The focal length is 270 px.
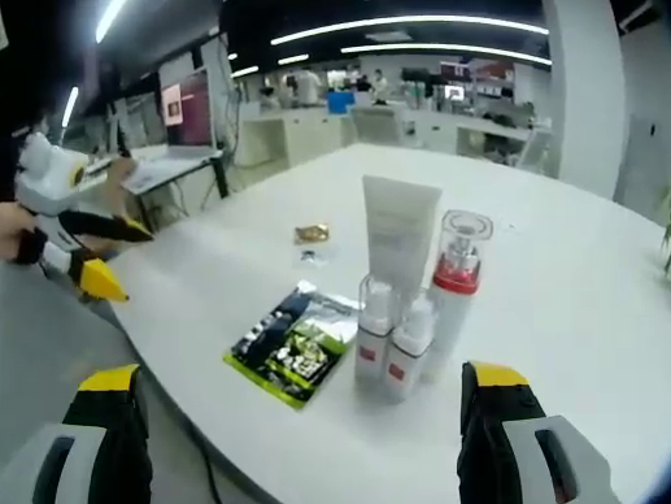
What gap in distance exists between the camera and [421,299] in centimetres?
18.3

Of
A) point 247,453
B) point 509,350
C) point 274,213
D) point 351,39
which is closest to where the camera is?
point 247,453

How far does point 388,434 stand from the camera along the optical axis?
206 millimetres

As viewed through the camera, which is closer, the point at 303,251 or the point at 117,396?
the point at 117,396

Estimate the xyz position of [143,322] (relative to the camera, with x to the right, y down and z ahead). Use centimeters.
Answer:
(-27.8, 10.7, 32.3)

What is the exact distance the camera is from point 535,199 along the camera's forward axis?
63.2 cm

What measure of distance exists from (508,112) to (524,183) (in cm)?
290.9

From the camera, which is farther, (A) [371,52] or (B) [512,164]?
(A) [371,52]

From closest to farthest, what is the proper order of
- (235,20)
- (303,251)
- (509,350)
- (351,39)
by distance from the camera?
(509,350)
(303,251)
(235,20)
(351,39)

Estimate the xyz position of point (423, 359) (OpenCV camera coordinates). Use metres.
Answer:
(0.071, 0.083, 0.198)

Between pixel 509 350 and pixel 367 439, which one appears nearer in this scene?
pixel 367 439

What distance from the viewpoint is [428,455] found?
0.183 metres

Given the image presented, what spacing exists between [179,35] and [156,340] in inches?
26.56

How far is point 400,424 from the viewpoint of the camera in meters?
0.214

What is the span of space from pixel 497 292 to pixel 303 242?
1.112 feet

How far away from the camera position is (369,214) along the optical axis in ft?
0.705

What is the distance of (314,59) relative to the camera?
440.2 cm

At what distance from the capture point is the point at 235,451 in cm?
18.9

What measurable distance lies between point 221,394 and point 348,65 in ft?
18.490

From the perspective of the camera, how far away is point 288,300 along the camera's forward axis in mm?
364

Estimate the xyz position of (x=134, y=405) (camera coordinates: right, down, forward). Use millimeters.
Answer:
(-62, 50, 60)

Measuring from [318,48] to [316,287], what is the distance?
18.302ft

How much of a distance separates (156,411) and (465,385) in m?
0.313
